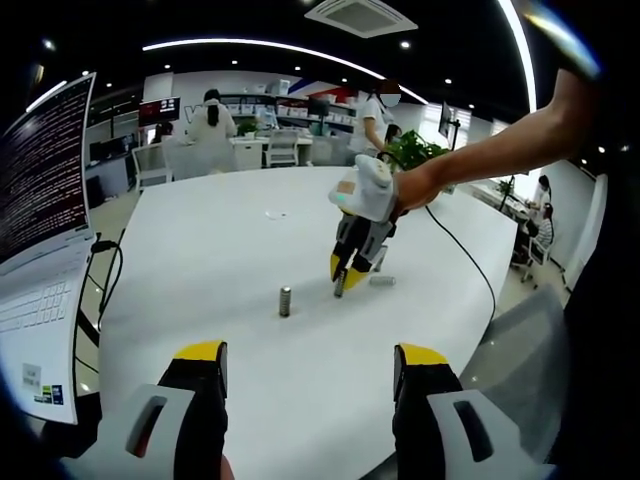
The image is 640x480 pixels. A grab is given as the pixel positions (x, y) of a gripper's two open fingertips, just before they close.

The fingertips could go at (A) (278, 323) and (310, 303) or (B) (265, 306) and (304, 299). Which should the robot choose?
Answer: B

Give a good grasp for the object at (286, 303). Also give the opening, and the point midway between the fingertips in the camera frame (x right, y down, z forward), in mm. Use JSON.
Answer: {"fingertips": [[273, 304], [297, 303]], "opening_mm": 35, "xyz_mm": [-43, 80, 303]}

